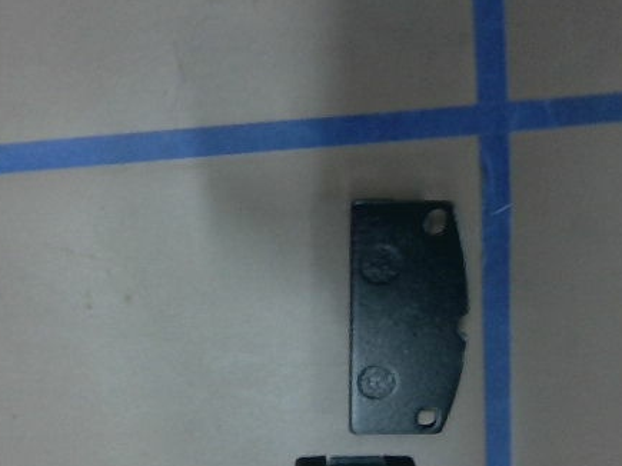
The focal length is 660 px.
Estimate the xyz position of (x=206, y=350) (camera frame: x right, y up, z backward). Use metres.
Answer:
(-0.039, -0.044, -0.244)

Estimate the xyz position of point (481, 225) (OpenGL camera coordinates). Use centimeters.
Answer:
(5.9, 0.3, -23.1)

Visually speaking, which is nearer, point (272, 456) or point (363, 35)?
point (363, 35)

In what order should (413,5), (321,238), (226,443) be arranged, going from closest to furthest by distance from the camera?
(413,5) < (321,238) < (226,443)

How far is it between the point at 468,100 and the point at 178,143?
0.319ft

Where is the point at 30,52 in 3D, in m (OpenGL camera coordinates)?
(-0.090, 0.058, -0.215)

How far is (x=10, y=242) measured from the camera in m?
0.232

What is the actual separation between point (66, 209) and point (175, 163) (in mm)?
42

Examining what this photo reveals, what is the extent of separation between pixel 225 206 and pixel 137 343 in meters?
0.062

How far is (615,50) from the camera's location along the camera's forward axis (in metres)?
0.216

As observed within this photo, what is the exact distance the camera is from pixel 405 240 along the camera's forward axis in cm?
22.3

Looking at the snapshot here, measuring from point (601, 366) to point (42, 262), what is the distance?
8.19 inches

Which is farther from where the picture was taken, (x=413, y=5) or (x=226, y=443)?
(x=226, y=443)

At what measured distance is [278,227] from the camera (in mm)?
231

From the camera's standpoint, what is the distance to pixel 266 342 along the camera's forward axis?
243mm

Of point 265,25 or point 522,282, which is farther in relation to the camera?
point 522,282

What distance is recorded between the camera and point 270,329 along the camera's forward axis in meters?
0.242

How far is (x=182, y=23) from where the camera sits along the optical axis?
8.39 inches

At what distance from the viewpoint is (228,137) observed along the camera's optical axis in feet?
0.732

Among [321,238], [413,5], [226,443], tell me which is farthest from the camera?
[226,443]

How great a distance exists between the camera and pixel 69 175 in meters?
0.226

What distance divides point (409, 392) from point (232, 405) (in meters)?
0.067

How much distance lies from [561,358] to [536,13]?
12.2 centimetres
